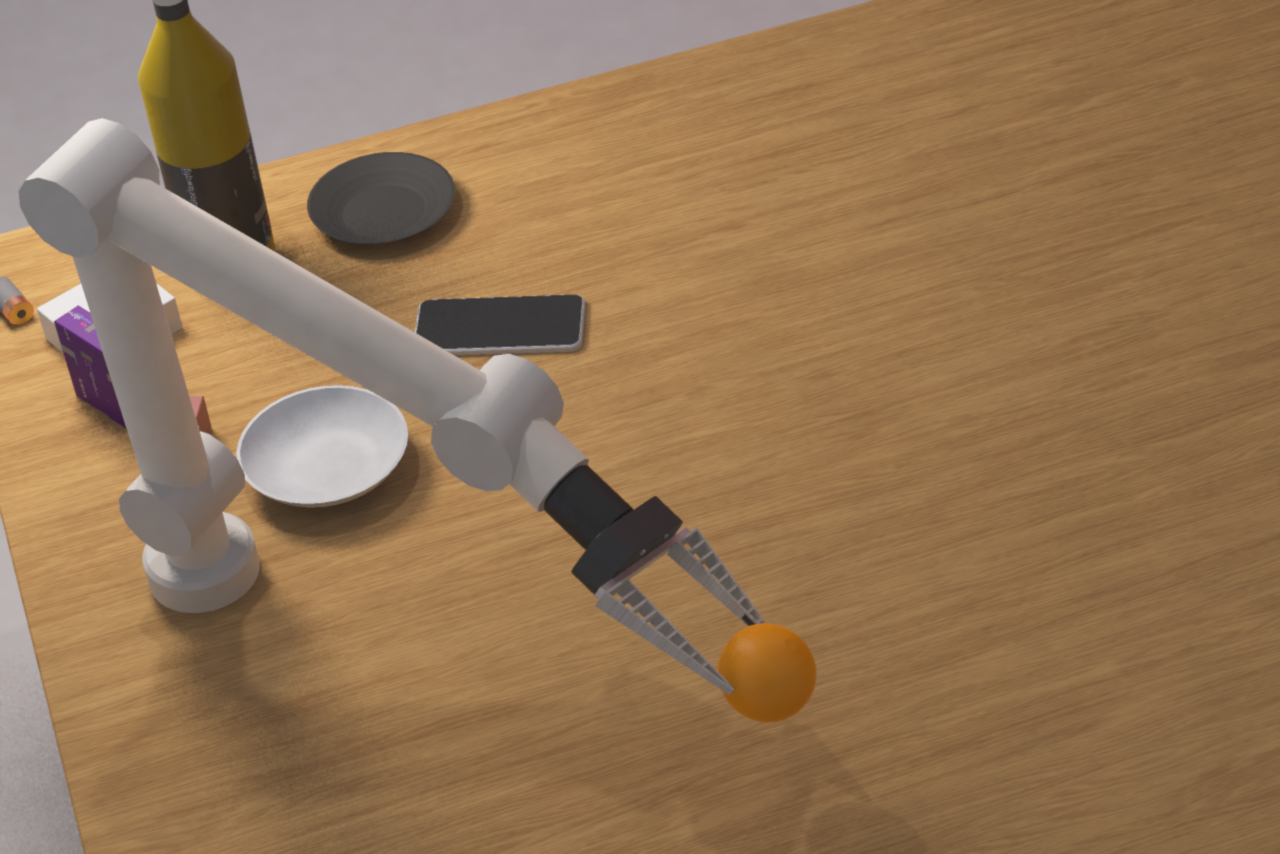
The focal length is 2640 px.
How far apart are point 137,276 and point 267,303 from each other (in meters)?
0.12

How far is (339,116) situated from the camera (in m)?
3.84

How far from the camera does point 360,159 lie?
8.590 ft

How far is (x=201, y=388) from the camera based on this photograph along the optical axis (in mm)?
2415

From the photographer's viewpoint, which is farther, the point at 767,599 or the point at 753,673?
the point at 767,599

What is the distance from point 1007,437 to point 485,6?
1938 millimetres

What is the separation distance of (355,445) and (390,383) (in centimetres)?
37.7

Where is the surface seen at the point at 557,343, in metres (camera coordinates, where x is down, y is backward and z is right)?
(-0.076, -2.409, -0.075)

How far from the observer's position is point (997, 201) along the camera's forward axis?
2524 mm

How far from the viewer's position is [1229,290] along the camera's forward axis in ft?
7.88

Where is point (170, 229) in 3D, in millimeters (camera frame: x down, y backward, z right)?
(-145, -1943, -345)

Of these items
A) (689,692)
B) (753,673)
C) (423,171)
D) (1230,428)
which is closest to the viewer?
(753,673)

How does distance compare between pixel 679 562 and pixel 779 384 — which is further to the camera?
pixel 779 384

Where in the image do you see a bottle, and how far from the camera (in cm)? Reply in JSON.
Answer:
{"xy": [202, 122], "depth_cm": 237.0}

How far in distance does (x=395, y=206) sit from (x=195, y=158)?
253 mm

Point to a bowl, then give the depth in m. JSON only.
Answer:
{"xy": [322, 446], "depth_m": 2.338}

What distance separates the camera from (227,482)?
2.16 meters

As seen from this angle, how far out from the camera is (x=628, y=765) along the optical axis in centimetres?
204.7

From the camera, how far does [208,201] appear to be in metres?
2.43
